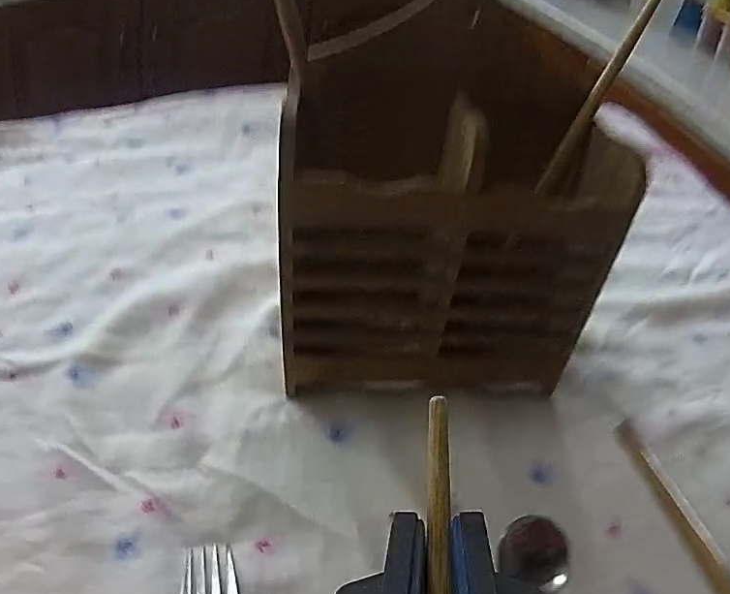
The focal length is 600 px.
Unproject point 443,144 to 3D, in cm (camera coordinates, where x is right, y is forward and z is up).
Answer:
(3.5, 26.7, 7.0)

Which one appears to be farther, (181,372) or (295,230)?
(181,372)

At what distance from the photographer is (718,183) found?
0.604 meters

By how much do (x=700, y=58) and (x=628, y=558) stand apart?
3.240 feet

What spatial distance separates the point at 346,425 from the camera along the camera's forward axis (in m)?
0.274

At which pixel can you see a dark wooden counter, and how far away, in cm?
(62, 27), 102.3 cm

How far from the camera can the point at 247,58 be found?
1191 mm

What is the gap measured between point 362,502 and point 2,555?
162 millimetres

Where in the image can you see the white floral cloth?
(43,318)

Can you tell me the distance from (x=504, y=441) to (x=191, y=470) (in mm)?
148

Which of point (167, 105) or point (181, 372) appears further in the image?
point (167, 105)

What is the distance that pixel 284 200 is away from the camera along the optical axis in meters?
0.219

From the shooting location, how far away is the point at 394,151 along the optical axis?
269 millimetres

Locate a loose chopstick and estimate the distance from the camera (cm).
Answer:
(715, 575), 21.9 cm

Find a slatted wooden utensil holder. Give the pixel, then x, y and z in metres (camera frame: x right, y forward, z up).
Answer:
[459, 279], at (0.040, 0.251, 0.008)

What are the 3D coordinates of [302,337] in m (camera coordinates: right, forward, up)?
(-0.028, 0.265, -0.018)

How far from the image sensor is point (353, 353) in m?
0.273

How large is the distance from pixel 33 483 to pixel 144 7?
110.6 cm

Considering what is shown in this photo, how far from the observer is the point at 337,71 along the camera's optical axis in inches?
9.72

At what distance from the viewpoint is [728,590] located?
21.1cm

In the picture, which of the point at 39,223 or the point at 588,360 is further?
the point at 39,223

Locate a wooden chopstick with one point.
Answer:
(437, 453)

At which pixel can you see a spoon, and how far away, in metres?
[536, 550], 0.215 metres
